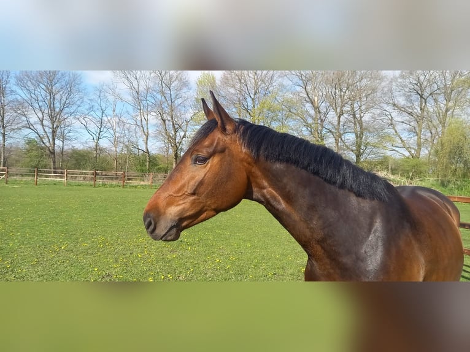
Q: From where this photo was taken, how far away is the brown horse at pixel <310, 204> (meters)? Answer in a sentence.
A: Looking through the camera, the brown horse at pixel <310, 204> is about 1.29 m away.
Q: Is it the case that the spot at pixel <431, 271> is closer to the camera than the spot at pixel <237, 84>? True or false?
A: True.
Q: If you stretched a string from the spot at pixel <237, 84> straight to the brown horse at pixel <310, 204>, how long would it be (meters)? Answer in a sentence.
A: The brown horse at pixel <310, 204> lies at a distance from the spot at pixel <237, 84> of about 0.89 m.
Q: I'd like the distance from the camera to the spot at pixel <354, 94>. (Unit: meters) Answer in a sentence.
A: The scene depth at the spot at pixel <354, 94> is 1.76 m.
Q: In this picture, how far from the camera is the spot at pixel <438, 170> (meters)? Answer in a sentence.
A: The distance from the camera to the spot at pixel <438, 170> comes out to 1.76 m.
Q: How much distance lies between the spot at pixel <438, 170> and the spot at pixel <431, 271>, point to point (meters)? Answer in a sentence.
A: Between the spot at pixel <438, 170> and the spot at pixel <431, 271>, the distance is 0.68 m.
